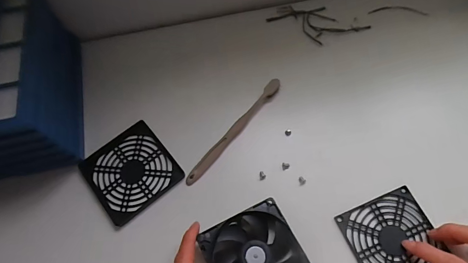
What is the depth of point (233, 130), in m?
0.404
